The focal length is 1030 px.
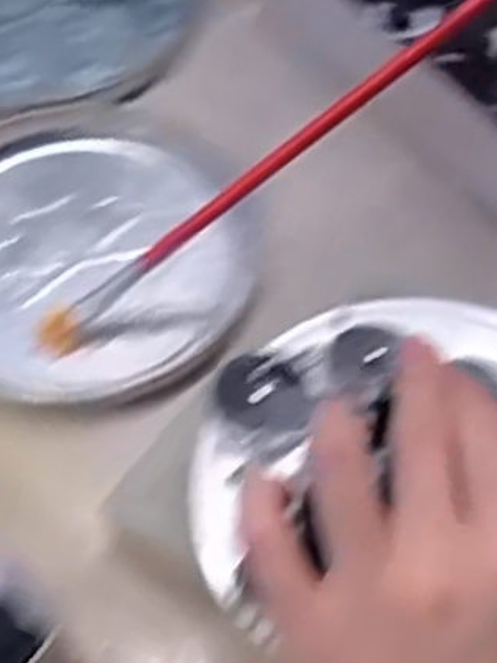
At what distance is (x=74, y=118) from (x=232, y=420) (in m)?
0.172

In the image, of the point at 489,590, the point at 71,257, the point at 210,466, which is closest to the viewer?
the point at 489,590

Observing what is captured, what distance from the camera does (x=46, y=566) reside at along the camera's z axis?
0.303 metres

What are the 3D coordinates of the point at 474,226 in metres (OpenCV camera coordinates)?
(0.081, -0.037, 0.382)

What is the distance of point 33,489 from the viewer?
1.044 ft

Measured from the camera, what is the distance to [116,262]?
382 millimetres

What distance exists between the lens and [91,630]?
11.54 inches

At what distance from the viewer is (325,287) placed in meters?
0.366

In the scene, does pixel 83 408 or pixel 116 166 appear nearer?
pixel 83 408

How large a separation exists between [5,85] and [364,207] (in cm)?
15.8

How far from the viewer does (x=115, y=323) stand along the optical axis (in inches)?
14.43

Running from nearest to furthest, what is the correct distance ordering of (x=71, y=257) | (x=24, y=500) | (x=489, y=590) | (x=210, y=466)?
(x=489, y=590)
(x=210, y=466)
(x=24, y=500)
(x=71, y=257)

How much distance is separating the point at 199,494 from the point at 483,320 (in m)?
0.106

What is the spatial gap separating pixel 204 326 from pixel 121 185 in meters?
0.073

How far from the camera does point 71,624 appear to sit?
29.4cm

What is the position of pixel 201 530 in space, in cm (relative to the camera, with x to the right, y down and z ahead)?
(-1.3, 5.4, 27.7)

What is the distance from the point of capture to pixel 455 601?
0.223 meters

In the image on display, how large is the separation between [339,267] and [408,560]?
15.8 cm

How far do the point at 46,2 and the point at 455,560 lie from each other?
329 mm

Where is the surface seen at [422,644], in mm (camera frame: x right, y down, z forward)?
(39, 70, 225)

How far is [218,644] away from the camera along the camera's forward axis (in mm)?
288

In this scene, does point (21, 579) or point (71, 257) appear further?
point (71, 257)

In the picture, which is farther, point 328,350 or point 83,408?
point 83,408
